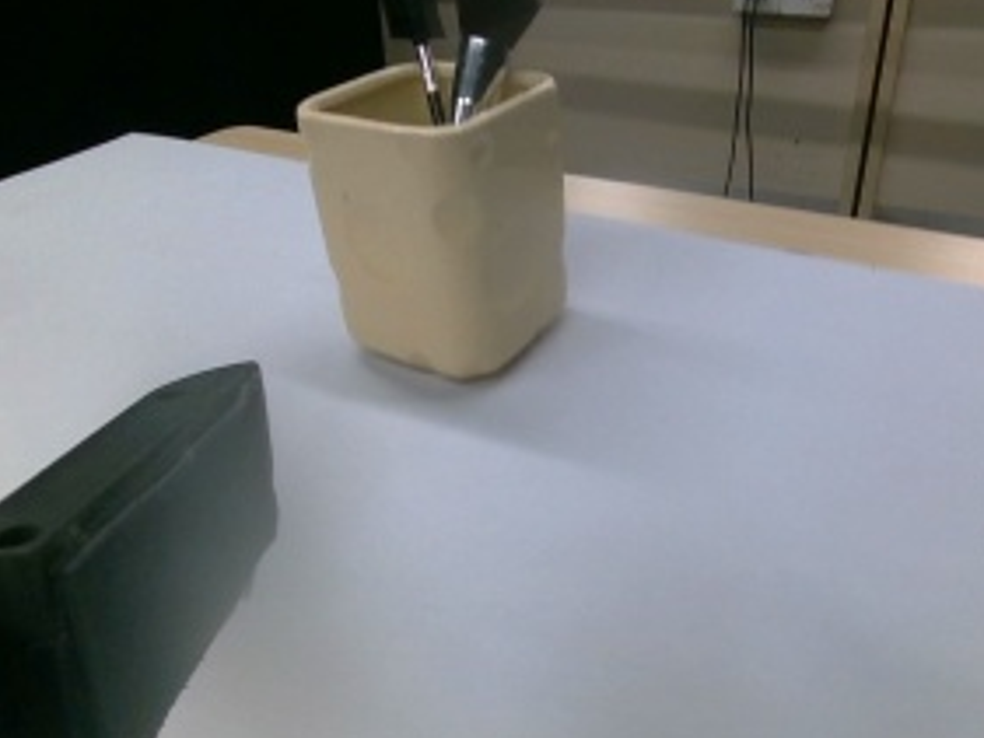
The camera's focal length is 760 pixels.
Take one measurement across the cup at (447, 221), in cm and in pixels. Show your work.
Real size ≈ 9.4 cm
Edges: (323, 225), (561, 218)
Size in the image = √((561 − 323)² + (225 − 218)²) = 238 px
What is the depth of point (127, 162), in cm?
57.5
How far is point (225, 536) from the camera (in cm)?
7.8
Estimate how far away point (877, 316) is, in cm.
34.1
